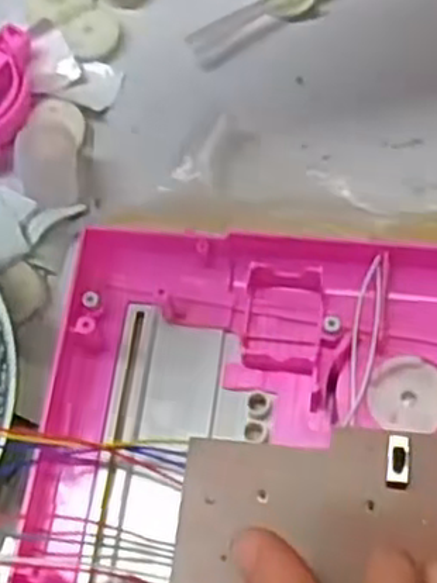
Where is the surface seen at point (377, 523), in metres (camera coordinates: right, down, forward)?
(0.040, 0.059, 0.236)

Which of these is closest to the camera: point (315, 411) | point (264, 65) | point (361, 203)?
point (315, 411)

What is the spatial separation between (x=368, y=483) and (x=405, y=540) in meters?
0.02

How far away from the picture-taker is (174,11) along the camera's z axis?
0.37 metres

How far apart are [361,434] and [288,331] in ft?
0.13

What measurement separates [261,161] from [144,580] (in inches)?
6.00

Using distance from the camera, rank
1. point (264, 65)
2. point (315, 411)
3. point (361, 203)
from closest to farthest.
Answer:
1. point (315, 411)
2. point (361, 203)
3. point (264, 65)

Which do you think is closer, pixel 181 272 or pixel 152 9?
pixel 181 272

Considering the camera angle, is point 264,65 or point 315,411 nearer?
point 315,411

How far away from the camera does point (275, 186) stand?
0.32 meters

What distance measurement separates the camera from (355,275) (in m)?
0.27

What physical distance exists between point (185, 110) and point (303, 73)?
0.154 feet

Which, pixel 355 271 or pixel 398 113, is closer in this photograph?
pixel 355 271

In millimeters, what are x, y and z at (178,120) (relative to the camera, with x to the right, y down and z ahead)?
(-15, -63, 340)

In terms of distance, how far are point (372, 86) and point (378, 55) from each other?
1.5 cm

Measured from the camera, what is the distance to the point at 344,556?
23.4cm

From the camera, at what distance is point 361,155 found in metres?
0.33

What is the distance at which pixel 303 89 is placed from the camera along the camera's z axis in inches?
13.61

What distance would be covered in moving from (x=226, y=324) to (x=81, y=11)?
0.510 feet

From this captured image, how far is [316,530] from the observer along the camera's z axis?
23.8cm

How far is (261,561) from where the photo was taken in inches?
8.41

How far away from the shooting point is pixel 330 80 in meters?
0.34

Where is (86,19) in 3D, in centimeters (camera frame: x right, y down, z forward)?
(-5.1, -10.5, 35.8)
